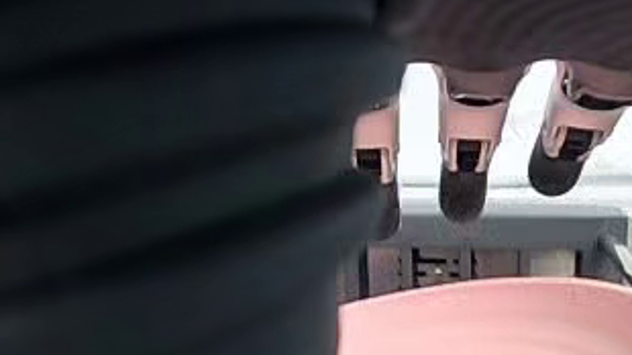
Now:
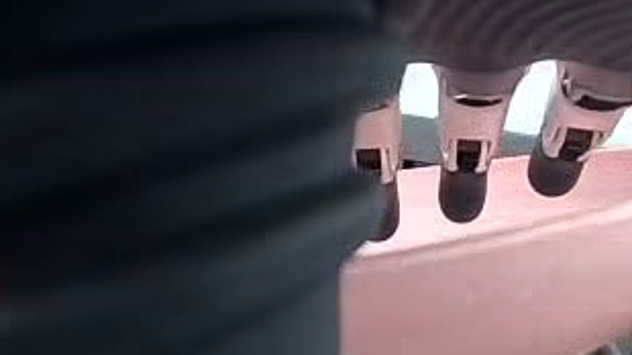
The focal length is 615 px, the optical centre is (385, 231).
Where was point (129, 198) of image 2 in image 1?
on the gripper
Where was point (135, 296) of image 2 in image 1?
on the gripper
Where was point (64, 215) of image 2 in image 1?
on the gripper
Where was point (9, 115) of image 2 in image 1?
on the gripper
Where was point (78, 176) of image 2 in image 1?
on the gripper
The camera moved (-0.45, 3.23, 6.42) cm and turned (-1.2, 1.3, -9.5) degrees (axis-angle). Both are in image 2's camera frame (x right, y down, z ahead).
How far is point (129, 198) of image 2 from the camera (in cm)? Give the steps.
Match in image 1: it moves with the camera, so can't triangulate
Depth by eye ≈ 5.2 cm
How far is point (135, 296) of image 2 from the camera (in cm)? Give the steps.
Match in image 1: it moves with the camera, so can't triangulate
Depth by eye ≈ 5.4 cm
